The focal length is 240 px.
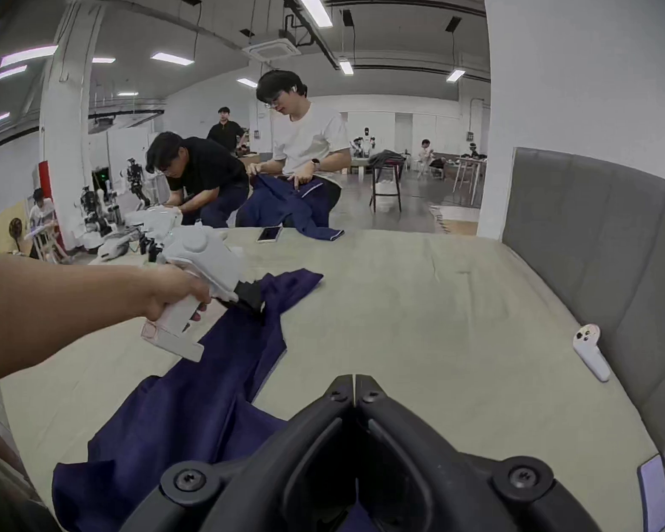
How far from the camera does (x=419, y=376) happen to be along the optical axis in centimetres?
32.3

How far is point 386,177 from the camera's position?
3.012 m

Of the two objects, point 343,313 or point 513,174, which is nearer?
point 343,313

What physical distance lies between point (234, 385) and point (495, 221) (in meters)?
1.249

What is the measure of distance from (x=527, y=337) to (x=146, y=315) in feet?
2.080

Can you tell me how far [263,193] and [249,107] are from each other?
8.834 meters

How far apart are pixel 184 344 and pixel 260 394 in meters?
0.132

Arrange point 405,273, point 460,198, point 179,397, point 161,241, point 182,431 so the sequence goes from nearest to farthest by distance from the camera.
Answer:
point 182,431
point 179,397
point 405,273
point 161,241
point 460,198

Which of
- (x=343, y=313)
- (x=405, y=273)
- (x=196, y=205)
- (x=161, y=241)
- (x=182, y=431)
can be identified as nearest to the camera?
(x=182, y=431)

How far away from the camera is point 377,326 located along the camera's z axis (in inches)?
16.95

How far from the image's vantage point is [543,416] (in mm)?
210

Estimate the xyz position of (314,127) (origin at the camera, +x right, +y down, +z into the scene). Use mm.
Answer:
(-104, -691, 1088)

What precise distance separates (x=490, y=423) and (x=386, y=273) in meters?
0.425

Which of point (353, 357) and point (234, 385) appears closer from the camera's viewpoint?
point (234, 385)

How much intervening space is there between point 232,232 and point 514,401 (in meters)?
1.064

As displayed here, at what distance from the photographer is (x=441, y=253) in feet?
2.291

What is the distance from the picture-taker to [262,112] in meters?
7.547

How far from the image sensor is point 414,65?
5919 mm

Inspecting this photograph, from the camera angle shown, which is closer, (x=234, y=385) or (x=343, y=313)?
(x=234, y=385)

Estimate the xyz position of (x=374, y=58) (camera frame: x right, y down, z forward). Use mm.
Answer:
(1192, -6858, 6012)

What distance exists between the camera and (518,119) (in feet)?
2.264

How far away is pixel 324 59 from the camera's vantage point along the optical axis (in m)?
6.192

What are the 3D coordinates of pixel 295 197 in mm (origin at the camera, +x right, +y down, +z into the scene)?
(-170, -312, 1071)
